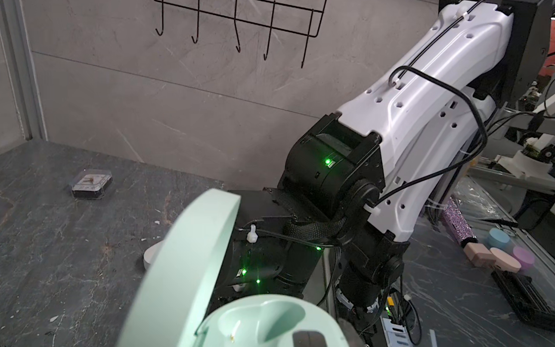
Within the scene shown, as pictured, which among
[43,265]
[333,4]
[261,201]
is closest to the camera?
[261,201]

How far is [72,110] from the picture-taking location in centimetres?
71.7

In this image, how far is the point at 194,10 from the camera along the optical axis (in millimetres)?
597

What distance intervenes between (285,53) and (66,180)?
0.518 meters

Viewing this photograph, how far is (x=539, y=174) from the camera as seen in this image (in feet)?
3.523

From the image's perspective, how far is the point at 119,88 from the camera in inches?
26.94

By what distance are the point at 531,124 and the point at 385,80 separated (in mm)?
574

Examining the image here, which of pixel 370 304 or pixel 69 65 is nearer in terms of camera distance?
pixel 370 304

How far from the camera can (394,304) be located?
0.490 m

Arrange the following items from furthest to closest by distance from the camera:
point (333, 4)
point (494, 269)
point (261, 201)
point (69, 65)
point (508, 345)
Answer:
1. point (69, 65)
2. point (494, 269)
3. point (333, 4)
4. point (508, 345)
5. point (261, 201)

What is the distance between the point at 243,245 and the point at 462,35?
0.269 m

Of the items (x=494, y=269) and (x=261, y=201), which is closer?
(x=261, y=201)

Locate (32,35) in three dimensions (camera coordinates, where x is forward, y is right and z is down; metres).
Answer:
(0.641, -0.548, -0.288)

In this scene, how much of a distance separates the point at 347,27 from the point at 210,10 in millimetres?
281

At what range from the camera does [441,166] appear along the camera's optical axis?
364 mm

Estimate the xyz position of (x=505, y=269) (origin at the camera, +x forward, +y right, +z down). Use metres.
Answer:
(0.614, 0.479, 0.189)

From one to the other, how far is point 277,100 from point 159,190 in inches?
12.74

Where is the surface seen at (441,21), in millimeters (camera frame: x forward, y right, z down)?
(297, 165, -143)

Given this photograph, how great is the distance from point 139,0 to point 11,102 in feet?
1.263

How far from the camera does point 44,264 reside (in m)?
0.420

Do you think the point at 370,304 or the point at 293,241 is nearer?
the point at 293,241

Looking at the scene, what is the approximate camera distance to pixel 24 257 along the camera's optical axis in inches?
16.60

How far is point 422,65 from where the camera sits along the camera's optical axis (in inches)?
10.78
